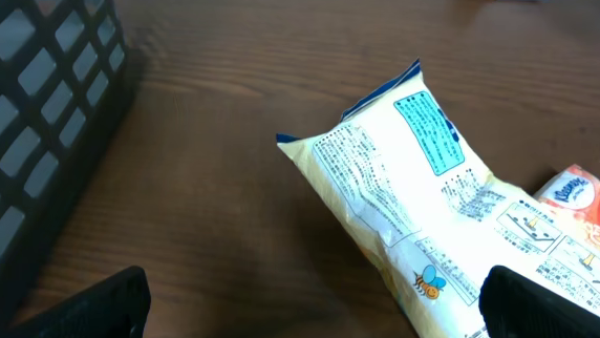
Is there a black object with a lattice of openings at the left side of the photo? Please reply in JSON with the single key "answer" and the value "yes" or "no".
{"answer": "yes"}
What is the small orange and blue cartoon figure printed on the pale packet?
A cartoon bee
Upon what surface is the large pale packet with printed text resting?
The large pale packet is resting on a dark brown wooden surface.
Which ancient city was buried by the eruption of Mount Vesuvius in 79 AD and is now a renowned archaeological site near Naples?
The ancient city was Pompeii.
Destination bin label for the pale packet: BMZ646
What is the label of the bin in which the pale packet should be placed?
BMZ646
Could you figure out which of the pale snack bag near (424, 188) and the point at (112, 293) is farther away? Tell me briefly.
The pale snack bag near (424, 188), I'd say.
